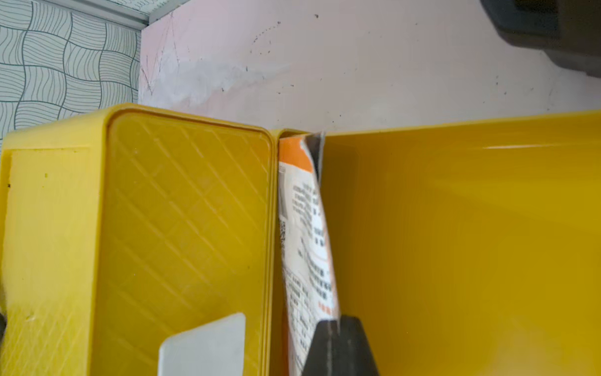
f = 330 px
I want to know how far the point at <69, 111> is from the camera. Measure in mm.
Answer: 646 mm
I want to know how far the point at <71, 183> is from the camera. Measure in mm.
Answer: 143 mm
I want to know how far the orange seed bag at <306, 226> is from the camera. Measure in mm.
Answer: 127 mm
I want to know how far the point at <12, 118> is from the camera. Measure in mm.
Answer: 596 mm
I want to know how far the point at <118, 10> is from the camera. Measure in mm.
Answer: 662 mm
